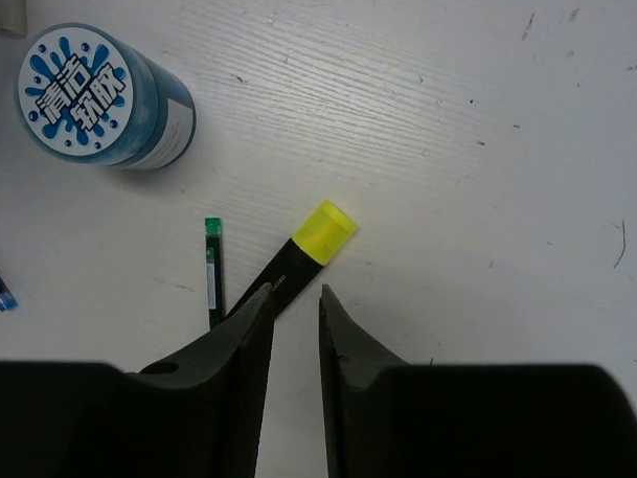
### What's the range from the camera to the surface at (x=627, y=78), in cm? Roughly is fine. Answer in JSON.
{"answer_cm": 23}

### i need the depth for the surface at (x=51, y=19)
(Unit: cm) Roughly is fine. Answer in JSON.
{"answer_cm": 26}

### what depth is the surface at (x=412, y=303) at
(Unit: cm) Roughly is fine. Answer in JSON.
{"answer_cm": 26}

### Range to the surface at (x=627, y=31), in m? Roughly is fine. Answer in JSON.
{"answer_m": 0.23}

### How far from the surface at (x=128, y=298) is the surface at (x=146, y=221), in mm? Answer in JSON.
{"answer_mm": 56}

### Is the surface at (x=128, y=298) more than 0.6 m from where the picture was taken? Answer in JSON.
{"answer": false}

